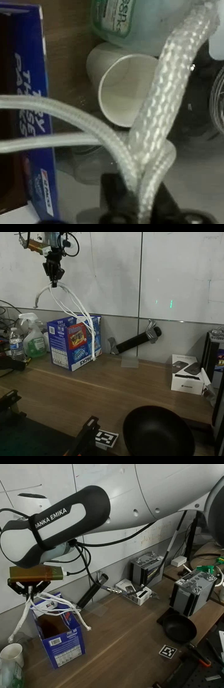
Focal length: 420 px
The spot at pixel (50,55) sits 56.3 cm from the camera.
The spot at pixel (59,94) appears at a camera distance of 58.7 cm.
The spot at pixel (174,11) is at a depth of 47.3 cm.
The distance from the camera to the spot at pixel (137,63) is 54.1 cm.
The Euclidean distance from the spot at pixel (174,11) to the spot at pixel (223,193) measures 22.4 cm.
Along the camera's viewing axis, the spot at pixel (120,80) is 57.0 cm out.
In camera coordinates, the spot at pixel (67,160) has a depth of 59.5 cm.
